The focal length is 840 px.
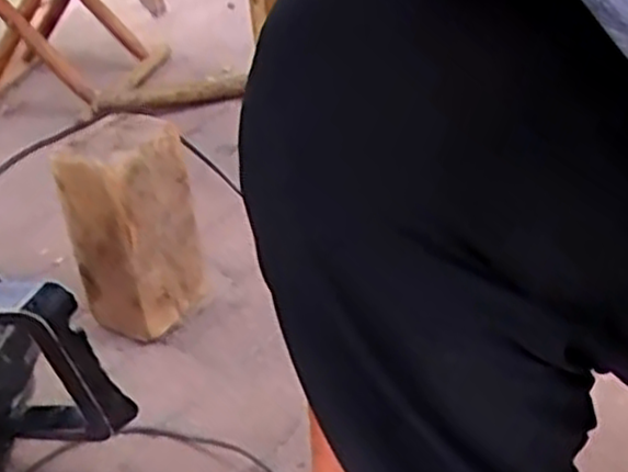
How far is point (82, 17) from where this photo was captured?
1.54 metres

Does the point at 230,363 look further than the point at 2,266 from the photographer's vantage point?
No

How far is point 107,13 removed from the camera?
139.1cm

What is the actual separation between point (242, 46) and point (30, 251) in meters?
0.63

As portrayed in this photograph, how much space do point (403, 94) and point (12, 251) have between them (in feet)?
2.87

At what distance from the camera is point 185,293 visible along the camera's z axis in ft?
2.92

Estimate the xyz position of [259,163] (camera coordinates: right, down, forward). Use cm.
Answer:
(-2.0, -2.7, 30.6)

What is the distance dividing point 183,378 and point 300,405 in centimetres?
12.6

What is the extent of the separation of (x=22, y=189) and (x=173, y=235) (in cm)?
33.8

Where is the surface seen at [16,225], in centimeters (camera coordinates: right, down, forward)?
(-38.5, -1.3, 108.4)

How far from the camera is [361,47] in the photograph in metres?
0.32

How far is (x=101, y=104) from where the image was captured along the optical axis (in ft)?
4.09

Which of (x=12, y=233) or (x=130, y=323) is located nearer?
(x=130, y=323)

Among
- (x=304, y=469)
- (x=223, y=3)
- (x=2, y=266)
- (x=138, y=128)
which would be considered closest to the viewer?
(x=304, y=469)

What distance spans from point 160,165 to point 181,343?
0.648 feet

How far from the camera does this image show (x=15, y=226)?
1082 mm

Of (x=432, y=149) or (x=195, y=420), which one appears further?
(x=195, y=420)

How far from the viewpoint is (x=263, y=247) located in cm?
31.3

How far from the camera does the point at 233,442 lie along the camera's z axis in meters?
0.75

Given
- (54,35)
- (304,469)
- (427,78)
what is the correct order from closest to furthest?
(427,78) < (304,469) < (54,35)

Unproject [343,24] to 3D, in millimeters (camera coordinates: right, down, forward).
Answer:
(11, -78, 310)

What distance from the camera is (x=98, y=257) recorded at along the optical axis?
2.640 ft

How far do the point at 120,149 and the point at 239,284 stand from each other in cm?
21.5
